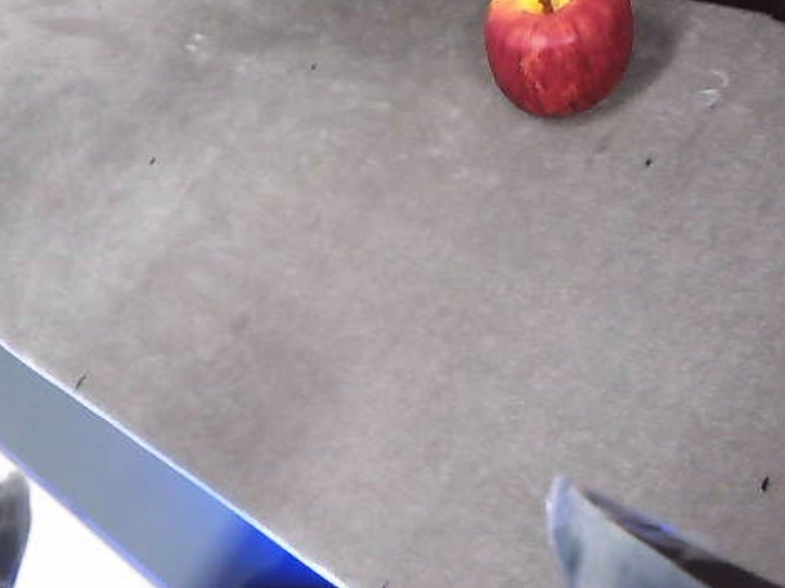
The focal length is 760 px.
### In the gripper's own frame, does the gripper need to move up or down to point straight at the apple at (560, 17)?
Move the gripper up.

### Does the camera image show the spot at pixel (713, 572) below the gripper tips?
Yes.

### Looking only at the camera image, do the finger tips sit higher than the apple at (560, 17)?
No.

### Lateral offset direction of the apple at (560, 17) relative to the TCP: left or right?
It's right for the apple at (560, 17).

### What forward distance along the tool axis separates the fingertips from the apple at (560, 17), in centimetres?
26.9 centimetres more.

